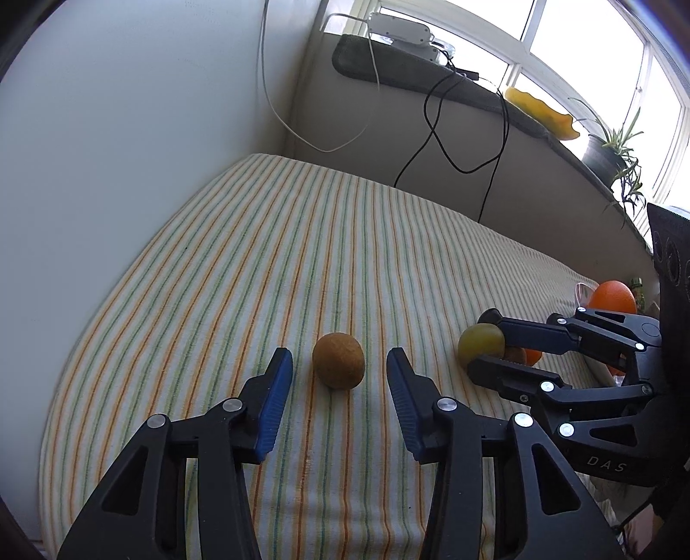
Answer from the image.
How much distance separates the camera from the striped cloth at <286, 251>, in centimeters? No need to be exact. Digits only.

18

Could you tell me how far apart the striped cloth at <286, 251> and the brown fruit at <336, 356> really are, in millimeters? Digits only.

93

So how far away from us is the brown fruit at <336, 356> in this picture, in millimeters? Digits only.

114

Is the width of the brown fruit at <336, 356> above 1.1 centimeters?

Yes.

